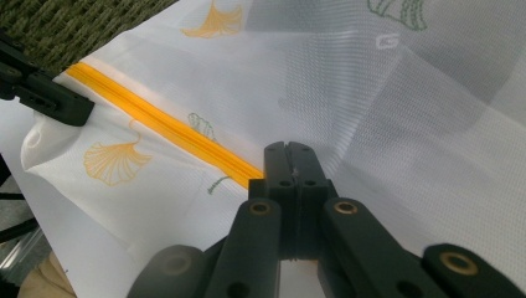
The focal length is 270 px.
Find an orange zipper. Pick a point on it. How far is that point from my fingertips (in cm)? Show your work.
Where the fingertips would meet: at (284, 164), depth: about 11.2 cm
Orange zipper: at (154, 122), depth: about 18.0 cm
Forward = object depth - fingertip depth = 18.0 - 11.2 = 6.8 cm
Right of the fingertips: about -8.1 cm
Down from the fingertips: about -2.4 cm
Straight-line distance = sqrt(forward^2 + right^2 + down^2) = sqrt(6.8^2 + (-8.1)^2 + (-2.4)^2) = 10.8 cm
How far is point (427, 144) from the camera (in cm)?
14.3
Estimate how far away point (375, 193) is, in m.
0.14
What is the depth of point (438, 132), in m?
0.14
